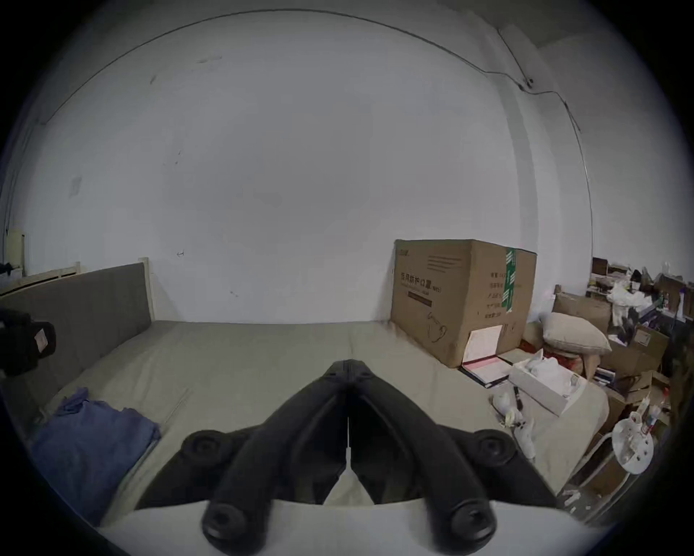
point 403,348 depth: 0.853 metres
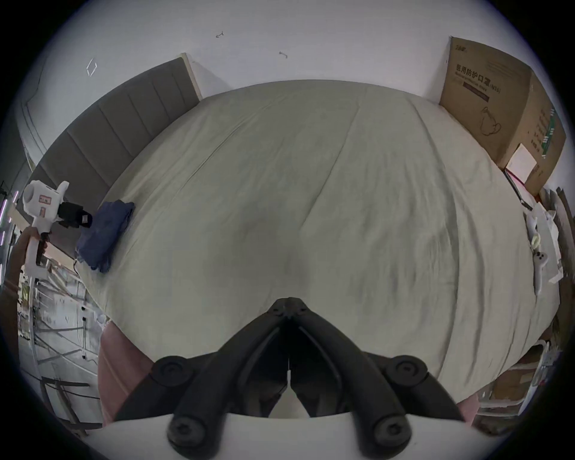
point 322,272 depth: 0.176 metres
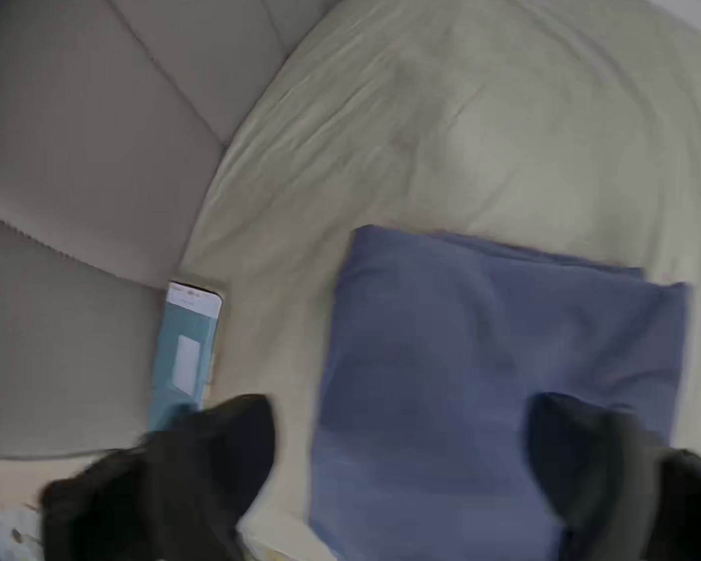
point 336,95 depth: 0.247 metres
